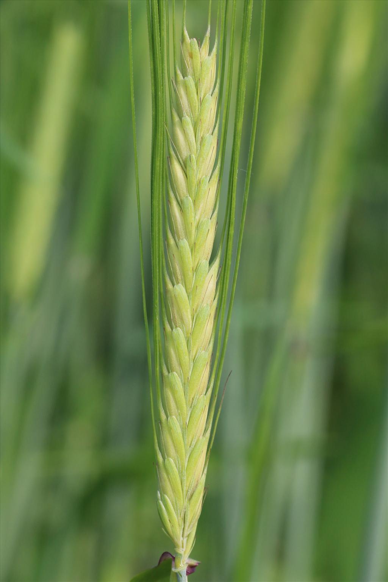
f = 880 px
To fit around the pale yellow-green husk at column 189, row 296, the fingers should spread 0.8 centimeters.
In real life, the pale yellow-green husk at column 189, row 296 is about 9.3 centimeters long.
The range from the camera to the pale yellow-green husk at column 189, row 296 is 15.2 centimeters.
